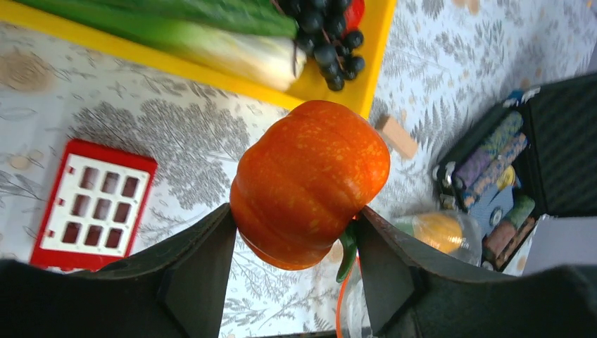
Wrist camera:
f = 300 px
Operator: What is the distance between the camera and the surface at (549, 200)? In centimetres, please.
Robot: 61.4 centimetres
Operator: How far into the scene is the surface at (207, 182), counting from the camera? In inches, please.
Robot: 12.0 inches
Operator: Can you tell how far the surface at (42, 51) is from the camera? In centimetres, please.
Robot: 22.5 centimetres
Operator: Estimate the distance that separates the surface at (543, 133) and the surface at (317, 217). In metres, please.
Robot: 0.609 metres
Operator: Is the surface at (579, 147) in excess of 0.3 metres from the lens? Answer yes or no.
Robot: yes
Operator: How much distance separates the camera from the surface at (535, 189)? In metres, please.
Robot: 0.594 metres
